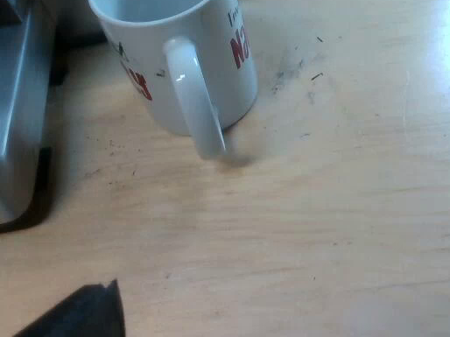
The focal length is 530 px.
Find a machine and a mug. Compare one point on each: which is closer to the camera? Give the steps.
Machine: at (17, 104), depth ~ 33.2 cm
Mug: at (175, 52), depth ~ 28.5 cm
Depths: 28.5 < 33.2
Answer: mug
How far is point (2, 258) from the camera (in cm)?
32.8
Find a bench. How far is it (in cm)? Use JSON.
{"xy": [350, 192], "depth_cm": 32.2}
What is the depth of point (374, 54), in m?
0.382
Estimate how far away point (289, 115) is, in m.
0.362
